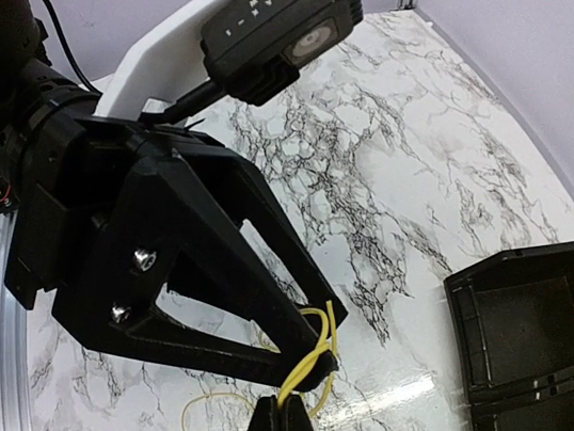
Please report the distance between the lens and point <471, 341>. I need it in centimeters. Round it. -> about 28 cm
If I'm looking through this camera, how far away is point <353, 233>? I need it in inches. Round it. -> about 15 in
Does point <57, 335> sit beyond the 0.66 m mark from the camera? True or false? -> false
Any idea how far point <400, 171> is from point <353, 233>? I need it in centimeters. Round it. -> about 10 cm
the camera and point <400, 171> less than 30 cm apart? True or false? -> false
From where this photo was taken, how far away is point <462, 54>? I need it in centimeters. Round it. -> about 55 cm
